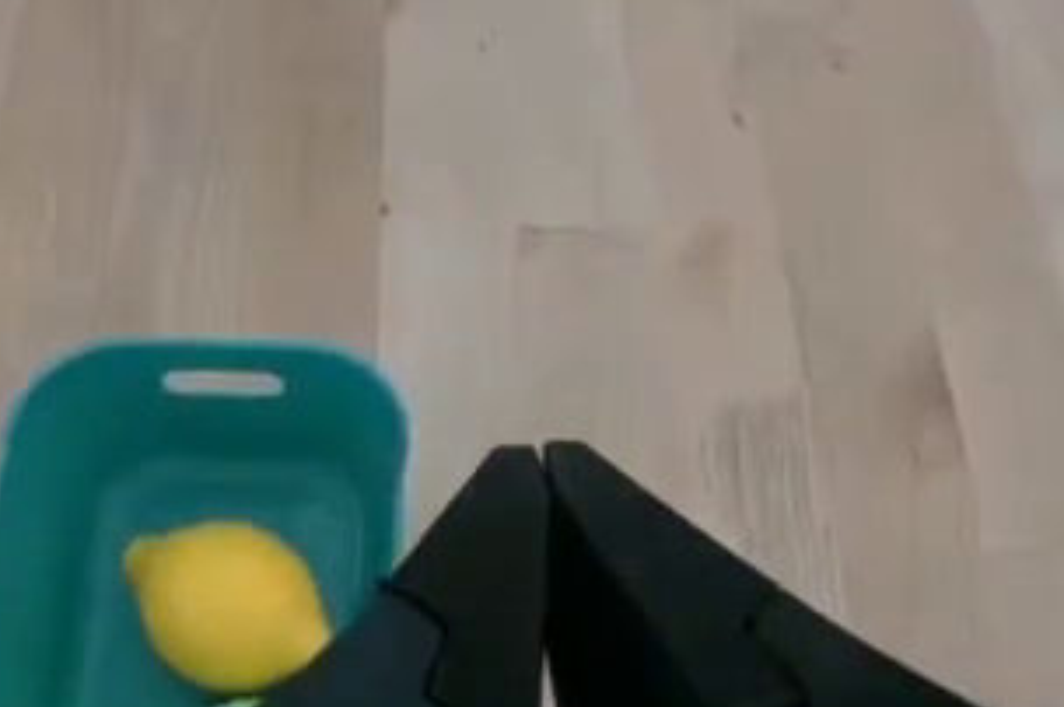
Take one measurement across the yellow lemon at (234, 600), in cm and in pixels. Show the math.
Physical size ≈ 4.5 cm
Opposite edges: (148, 633), (308, 573)
Apparent size = √((308 - 148)² + (633 - 573)²) = 171 px
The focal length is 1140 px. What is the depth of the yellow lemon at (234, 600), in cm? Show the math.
Depth = focal length × physical size / apparent size = 1140 × 4.5 / 171 = 30.0 cm
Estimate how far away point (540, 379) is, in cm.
36.8
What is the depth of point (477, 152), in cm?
41.2
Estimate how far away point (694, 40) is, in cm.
44.1
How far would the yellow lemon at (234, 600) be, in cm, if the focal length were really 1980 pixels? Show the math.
Depth = focal length × physical size / apparent size = 1980 × 4.5 / 171 = 52.1 cm
